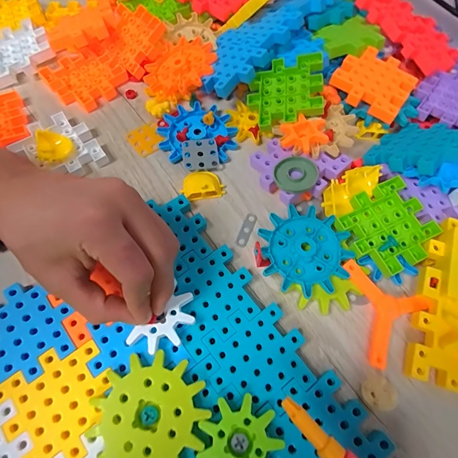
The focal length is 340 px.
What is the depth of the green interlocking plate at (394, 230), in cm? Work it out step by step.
Opposite edges: (355, 195), (417, 274)
True span ≈ 8.3 cm
Apparent span = √((417 - 355)² + (274 - 195)²) = 100 px
Distance from the camera = focal length · true span / apparent span = 340 · 8.3 / 100 = 28.2 cm
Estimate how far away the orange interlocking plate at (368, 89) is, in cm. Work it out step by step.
Opposite edges: (342, 60), (405, 101)
True span ≈ 7.3 cm
Apparent span = √((405 - 342)² + (101 - 60)²) = 75 px
Distance from the camera = focal length · true span / apparent span = 340 · 7.3 / 75 = 33.1 cm
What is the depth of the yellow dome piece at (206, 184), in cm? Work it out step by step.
Opposite edges: (180, 192), (223, 185)
True span ≈ 4.0 cm
Apparent span = √((223 - 180)² + (192 - 185)²) = 44 px
Distance from the camera = focal length · true span / apparent span = 340 · 4.0 / 44 = 30.9 cm
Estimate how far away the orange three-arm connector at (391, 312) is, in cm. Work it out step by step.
Opposite edges: (343, 264), (429, 309)
True span ≈ 7.5 cm
Apparent span = √((429 - 343)² + (309 - 264)²) = 97 px
Distance from the camera = focal length · true span / apparent span = 340 · 7.5 / 97 = 26.3 cm
